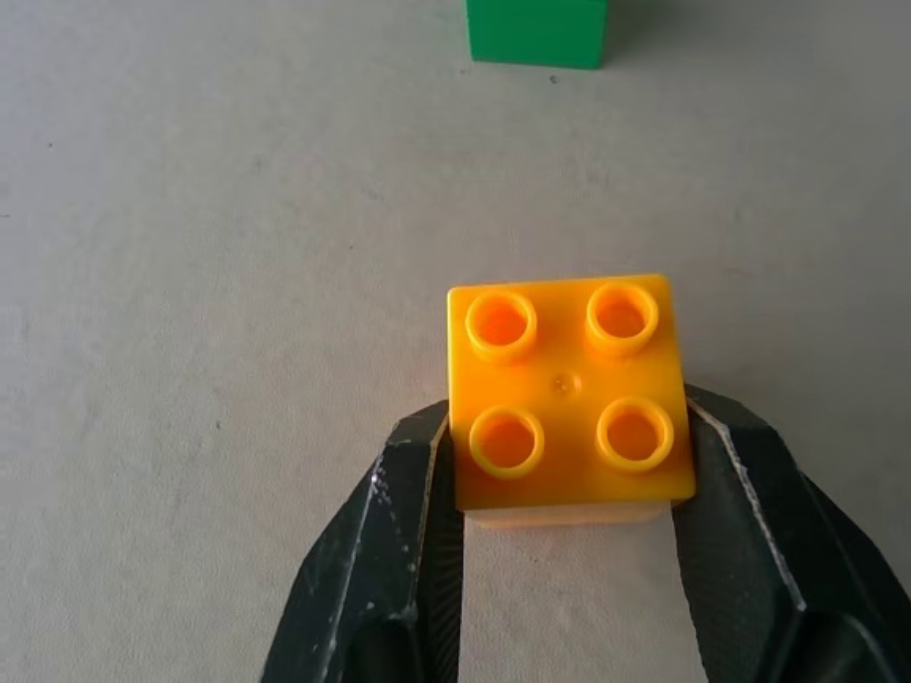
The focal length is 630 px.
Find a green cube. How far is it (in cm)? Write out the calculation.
Location: (543, 32)
Endpoints: (470, 33), (603, 33)
Span in the image = 603 - 470 = 133 px
Physical span ~ 3.2 cm
Distance from the camera = focal length * physical span / span in the image = 630 * 3.2 / 133 = 15.2 cm
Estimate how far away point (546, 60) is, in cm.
15.4
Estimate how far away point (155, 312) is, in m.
0.14
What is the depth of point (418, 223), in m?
0.14
